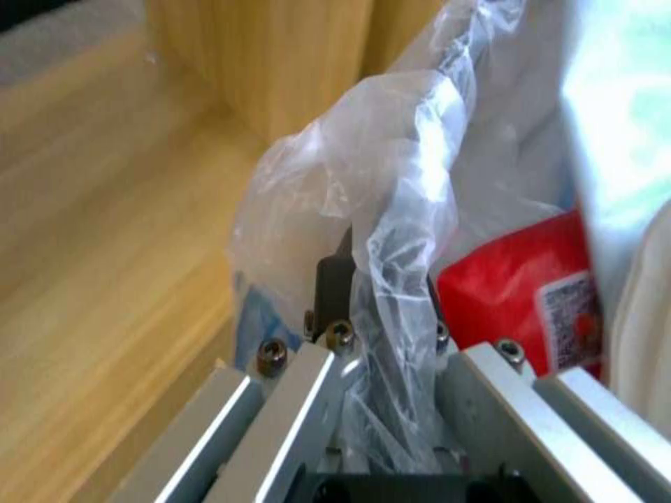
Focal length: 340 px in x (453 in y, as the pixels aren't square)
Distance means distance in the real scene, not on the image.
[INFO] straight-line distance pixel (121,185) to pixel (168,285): 4.9 inches.
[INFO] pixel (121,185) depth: 16.2 inches.
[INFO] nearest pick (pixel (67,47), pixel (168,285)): Pixel (168,285).
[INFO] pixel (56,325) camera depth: 13.2 inches.
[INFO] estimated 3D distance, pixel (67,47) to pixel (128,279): 17.6 inches.
